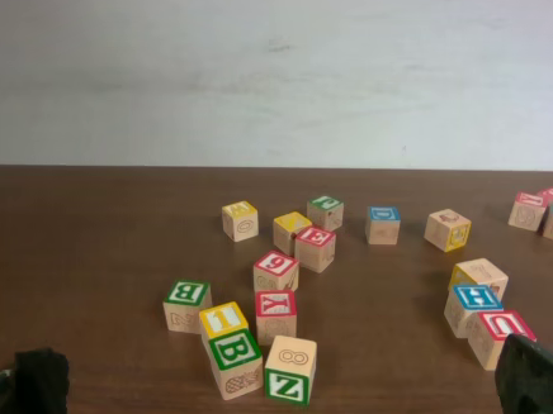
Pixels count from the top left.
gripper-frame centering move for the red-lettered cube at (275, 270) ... Right: 6 mm, then down: 121 mm
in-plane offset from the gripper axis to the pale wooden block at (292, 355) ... Right: 16 mm, then down: 127 mm
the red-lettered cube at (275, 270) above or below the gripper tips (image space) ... Above
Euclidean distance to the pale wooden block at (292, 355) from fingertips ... 187 mm
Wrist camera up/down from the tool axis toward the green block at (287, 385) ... Down
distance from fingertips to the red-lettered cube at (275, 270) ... 260 mm
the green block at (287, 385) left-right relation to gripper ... Right
